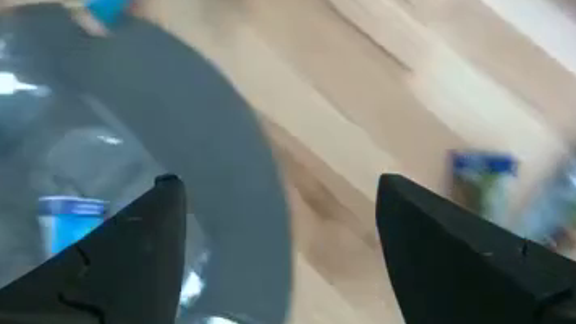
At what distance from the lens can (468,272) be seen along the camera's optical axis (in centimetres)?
7.8

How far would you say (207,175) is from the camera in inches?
14.37

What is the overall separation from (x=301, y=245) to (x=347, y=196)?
0.044m

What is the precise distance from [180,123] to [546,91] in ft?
0.827

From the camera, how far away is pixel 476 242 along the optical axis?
3.13 inches

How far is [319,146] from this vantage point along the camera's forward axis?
0.368m

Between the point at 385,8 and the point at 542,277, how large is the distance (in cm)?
33.9

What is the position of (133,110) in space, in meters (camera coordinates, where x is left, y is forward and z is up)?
(0.112, 0.374, 0.037)

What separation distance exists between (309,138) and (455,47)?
0.398ft

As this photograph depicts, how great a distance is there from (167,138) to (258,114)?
67 millimetres

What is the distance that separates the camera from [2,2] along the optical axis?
392 millimetres

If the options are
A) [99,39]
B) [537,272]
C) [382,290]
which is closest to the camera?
[537,272]

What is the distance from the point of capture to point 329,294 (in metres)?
0.352

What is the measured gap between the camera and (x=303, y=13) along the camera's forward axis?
1.261ft

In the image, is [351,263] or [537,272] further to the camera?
[351,263]

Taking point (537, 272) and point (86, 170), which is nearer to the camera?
point (537, 272)

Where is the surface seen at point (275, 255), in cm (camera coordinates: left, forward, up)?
(0.9, 35.5, -6.0)

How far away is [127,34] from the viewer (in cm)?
38.4

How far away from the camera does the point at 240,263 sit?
35.5cm

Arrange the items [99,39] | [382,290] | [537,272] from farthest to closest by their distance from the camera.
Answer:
[99,39] > [382,290] > [537,272]

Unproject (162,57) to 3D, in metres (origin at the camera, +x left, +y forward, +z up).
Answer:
(0.093, 0.381, 0.077)

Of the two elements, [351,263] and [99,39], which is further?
[99,39]

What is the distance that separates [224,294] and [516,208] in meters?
0.198
